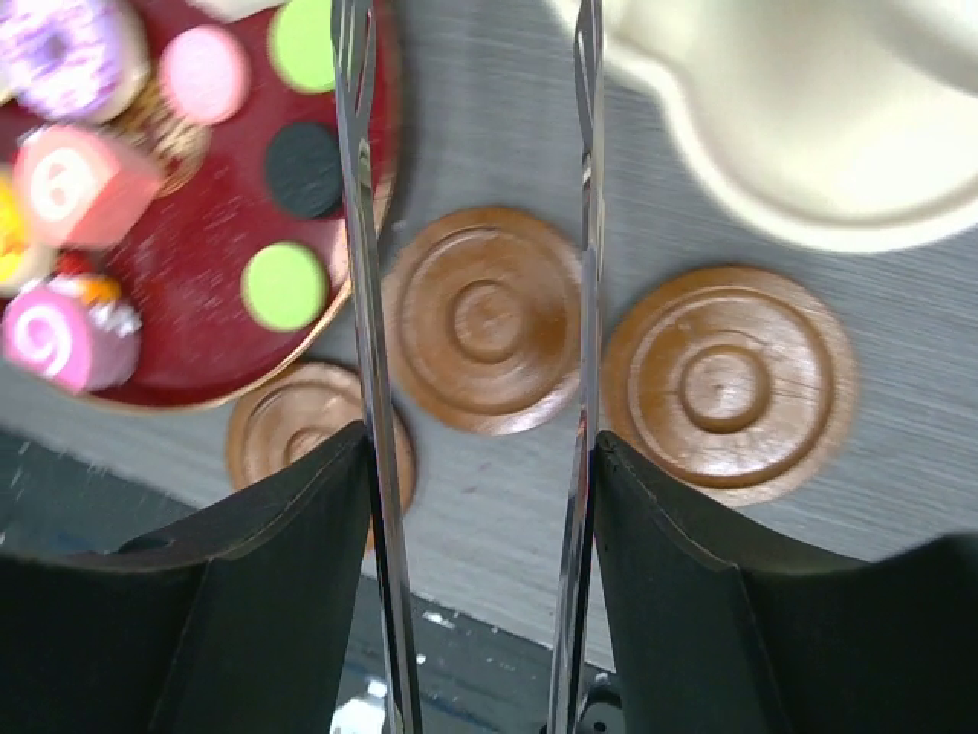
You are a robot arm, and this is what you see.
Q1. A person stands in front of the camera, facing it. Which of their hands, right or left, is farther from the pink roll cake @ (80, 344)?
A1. left

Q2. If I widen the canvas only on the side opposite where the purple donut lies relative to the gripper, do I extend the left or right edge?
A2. right

